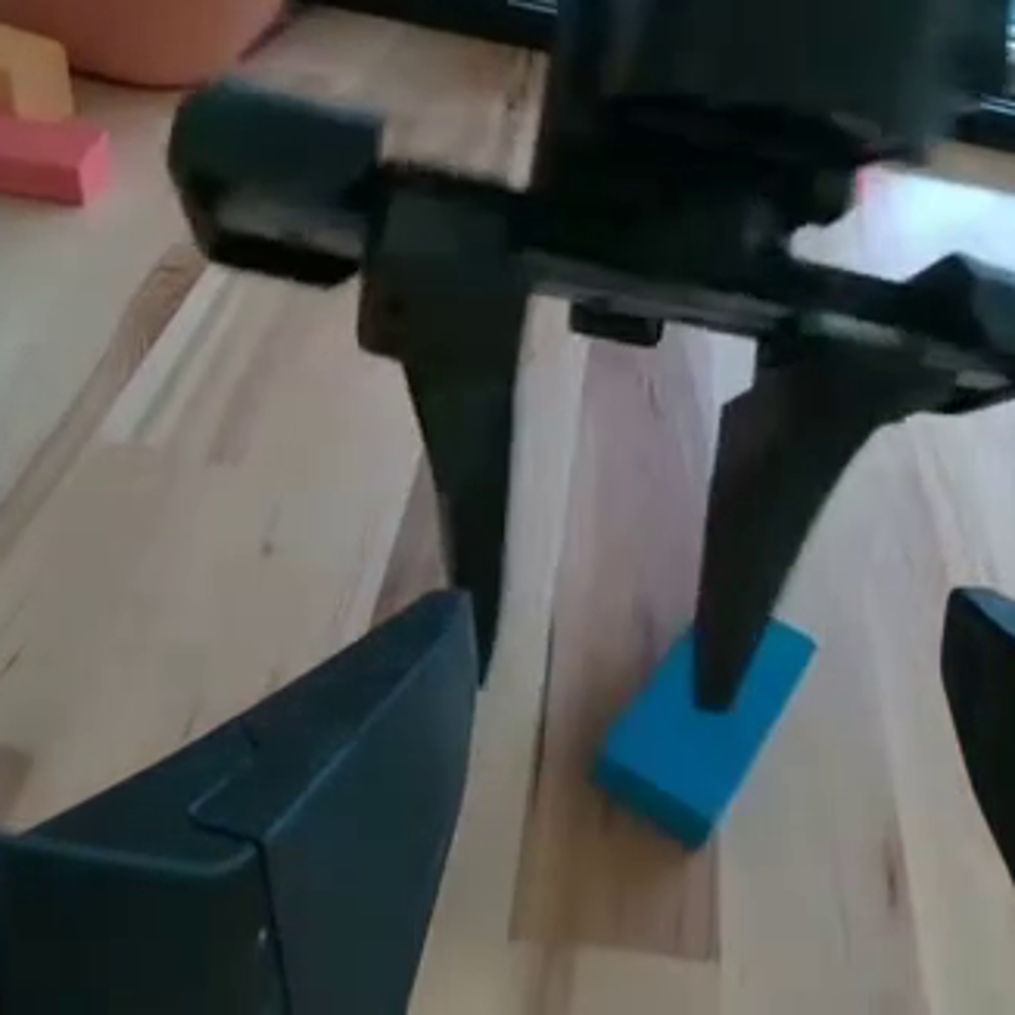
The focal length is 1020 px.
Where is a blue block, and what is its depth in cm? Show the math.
Position in the image: (680, 751)
Edges: (648, 684), (759, 748)
Span in pixels = √((759 − 648)² + (748 − 684)²) = 128 px
Actual span ≈ 2.8 cm
Distance = focal length × actual span ÷ span in pixels = 1020 × 2.8 ÷ 128 = 22.3 cm
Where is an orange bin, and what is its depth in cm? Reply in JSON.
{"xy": [160, 7], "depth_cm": 39.4}
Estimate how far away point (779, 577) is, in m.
0.20
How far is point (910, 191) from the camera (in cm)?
49.3
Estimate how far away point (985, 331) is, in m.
0.19
